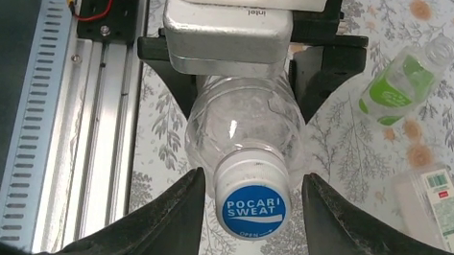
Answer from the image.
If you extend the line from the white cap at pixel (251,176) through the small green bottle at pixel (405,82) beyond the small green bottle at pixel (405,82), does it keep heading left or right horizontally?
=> Right.
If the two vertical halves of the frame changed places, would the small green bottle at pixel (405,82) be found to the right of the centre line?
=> No.
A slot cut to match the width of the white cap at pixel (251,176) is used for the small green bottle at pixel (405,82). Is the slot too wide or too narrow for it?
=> Too narrow.
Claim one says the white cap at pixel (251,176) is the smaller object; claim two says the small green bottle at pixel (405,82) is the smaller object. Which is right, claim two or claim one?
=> Claim one.
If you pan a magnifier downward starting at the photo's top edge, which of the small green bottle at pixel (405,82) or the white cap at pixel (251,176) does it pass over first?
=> The small green bottle.
